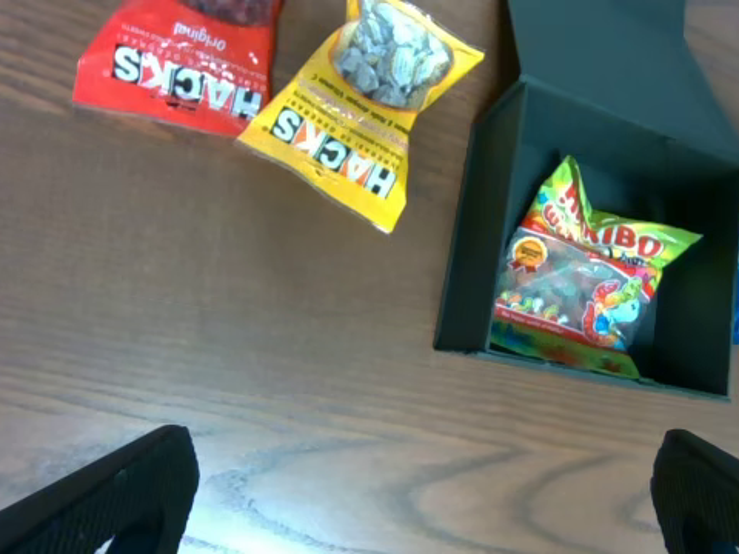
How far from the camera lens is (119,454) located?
8.2 centimetres

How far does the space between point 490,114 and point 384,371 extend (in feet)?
0.67

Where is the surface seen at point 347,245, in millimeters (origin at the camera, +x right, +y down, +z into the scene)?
(-15, -22, 361)

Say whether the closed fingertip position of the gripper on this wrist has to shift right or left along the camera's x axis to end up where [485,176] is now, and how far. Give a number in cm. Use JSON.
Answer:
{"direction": "right", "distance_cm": 7.3}

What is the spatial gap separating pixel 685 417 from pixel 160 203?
0.45 meters

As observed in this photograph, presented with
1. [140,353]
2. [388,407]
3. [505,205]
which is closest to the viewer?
[505,205]

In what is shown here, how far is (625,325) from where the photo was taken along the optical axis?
378mm

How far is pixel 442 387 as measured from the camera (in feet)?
1.19

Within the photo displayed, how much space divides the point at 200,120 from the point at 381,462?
25.8 cm

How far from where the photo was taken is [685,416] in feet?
1.33

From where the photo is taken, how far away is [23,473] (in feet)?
1.00

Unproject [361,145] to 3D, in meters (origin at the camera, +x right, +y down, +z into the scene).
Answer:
(-0.005, -0.088, 0.336)

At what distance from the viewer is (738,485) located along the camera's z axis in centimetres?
6.6

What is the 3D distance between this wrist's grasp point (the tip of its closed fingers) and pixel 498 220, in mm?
237

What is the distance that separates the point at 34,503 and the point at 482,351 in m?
0.25

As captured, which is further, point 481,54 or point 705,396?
point 481,54

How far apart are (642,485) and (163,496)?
420 millimetres

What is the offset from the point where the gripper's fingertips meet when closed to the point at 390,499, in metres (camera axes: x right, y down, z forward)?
(0.006, 0.121, 0.252)

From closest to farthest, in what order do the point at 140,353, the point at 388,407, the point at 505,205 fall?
the point at 505,205 → the point at 140,353 → the point at 388,407

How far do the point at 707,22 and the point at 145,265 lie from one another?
1.823 feet

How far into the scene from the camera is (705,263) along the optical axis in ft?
1.20

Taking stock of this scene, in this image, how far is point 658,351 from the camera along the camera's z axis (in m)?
0.40

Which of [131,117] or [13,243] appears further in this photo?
[131,117]

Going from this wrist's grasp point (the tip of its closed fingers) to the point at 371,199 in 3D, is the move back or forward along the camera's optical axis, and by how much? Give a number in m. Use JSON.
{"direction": "forward", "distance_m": 0.247}

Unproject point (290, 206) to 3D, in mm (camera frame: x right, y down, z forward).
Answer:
(-54, -49, 355)

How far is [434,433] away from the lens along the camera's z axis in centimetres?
35.8

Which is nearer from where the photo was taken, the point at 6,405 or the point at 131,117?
the point at 6,405
